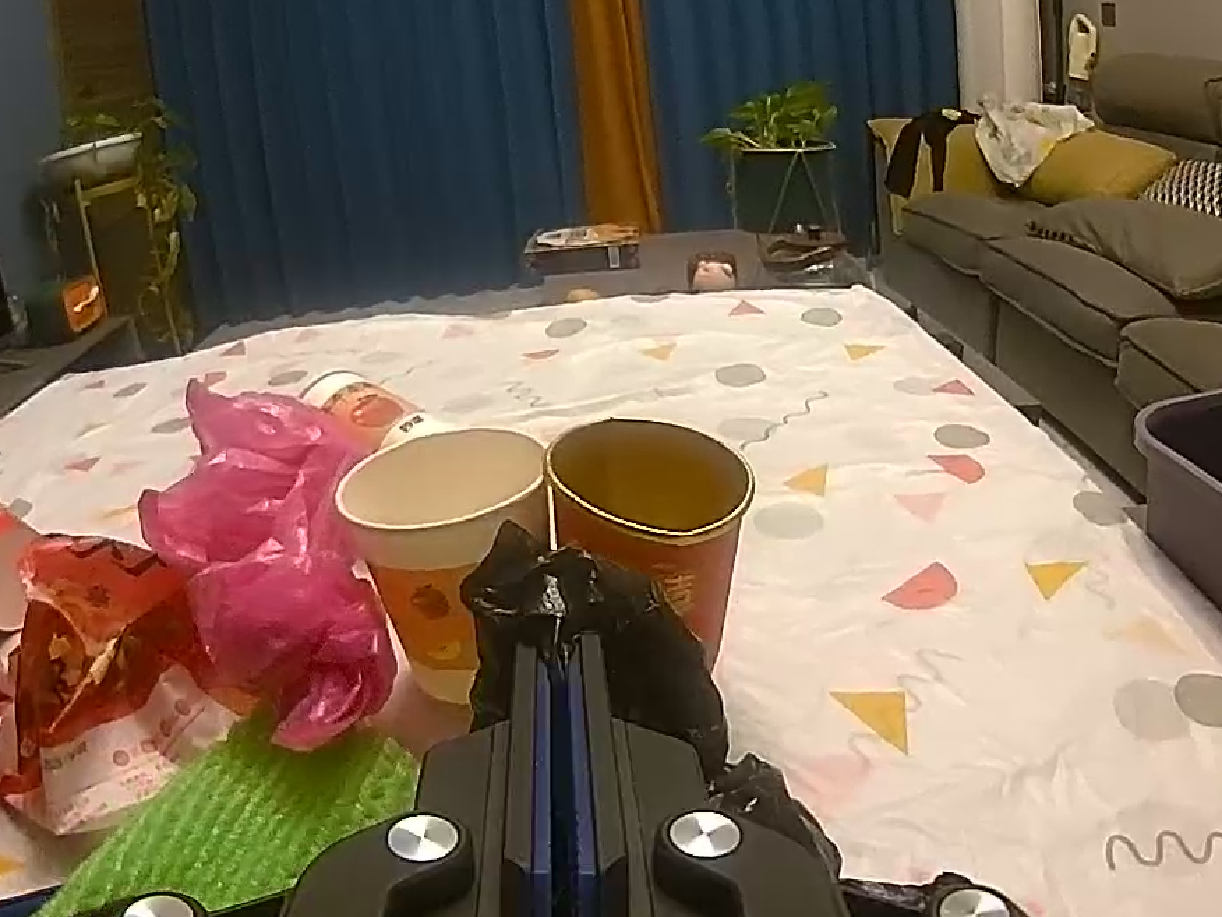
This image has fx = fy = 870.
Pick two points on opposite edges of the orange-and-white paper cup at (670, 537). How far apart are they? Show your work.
Actual span ~ 5.5 cm
Endpoints: (552, 512), (736, 552)
Span in pixels = sqrt((736 - 552)**2 + (552 - 512)**2) = 188 px
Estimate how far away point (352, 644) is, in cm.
25.4
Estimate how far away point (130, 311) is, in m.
2.304
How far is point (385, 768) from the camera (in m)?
0.253
